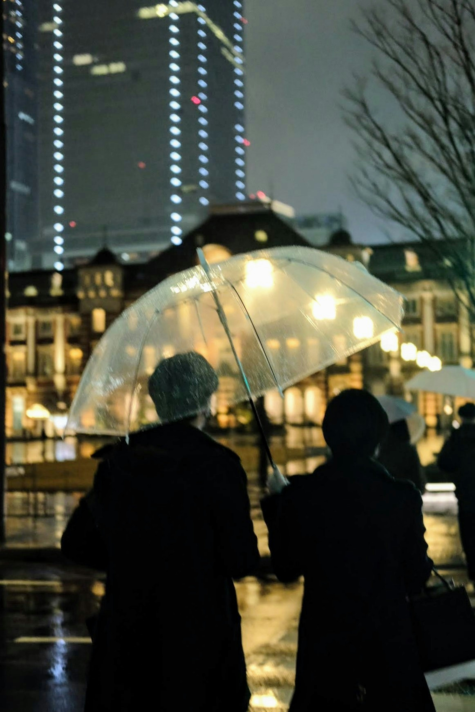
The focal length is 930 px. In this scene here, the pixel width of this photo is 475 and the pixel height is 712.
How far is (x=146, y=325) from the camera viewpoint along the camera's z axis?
405 centimetres

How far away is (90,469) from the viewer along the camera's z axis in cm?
2364

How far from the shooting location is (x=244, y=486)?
119 inches

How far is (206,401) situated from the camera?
3.24 m

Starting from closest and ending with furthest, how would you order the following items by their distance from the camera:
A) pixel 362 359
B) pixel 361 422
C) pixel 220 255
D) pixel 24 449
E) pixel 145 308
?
pixel 361 422 < pixel 145 308 < pixel 220 255 < pixel 24 449 < pixel 362 359

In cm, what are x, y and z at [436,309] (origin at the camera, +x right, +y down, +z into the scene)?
(1667, -388, 7762)

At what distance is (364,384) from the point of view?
70.4 m

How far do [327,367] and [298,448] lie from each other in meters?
39.8

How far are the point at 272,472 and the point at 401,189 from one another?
14888 millimetres

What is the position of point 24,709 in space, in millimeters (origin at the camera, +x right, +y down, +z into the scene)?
(-1361, 2263, 5922)

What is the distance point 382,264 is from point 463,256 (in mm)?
62385

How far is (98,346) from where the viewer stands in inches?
163

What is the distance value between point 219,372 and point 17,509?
15.2 metres

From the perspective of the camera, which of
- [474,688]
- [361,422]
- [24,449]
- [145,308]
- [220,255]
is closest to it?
[361,422]

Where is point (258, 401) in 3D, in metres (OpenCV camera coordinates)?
(0.26, 0.56, 11.40)

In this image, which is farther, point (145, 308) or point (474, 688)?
point (474, 688)

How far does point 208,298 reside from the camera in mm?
4445

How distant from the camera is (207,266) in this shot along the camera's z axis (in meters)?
4.10

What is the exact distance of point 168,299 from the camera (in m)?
4.15

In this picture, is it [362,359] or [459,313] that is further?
[362,359]

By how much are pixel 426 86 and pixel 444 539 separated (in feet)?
24.9

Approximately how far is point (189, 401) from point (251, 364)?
1458 millimetres
